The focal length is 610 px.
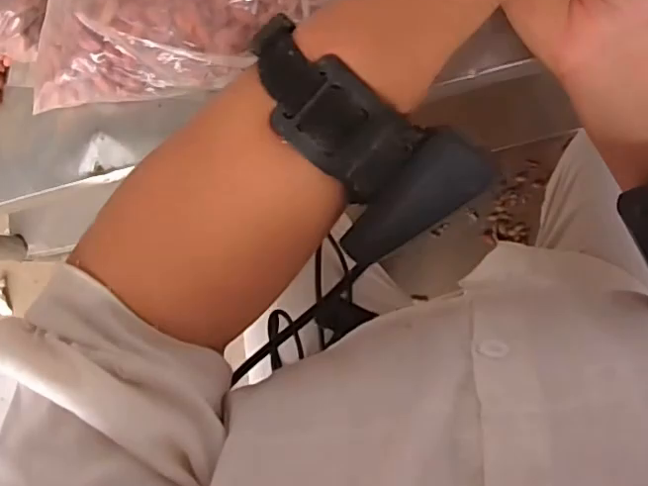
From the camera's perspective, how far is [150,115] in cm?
34.4

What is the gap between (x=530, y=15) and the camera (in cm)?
24.5

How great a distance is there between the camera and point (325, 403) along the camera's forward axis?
23.6cm

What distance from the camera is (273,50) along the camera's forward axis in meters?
0.233

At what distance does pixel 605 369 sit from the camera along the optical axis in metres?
0.210

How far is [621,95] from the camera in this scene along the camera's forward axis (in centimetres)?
23.0

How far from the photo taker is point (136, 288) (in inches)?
9.38

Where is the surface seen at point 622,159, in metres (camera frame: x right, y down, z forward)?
(0.133, -0.034, 0.246)

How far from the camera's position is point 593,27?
0.226 metres

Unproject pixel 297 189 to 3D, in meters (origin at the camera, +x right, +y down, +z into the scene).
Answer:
(-0.010, -0.021, 0.237)

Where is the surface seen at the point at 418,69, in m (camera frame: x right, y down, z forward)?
(0.036, -0.066, 0.225)

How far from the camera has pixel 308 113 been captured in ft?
0.733
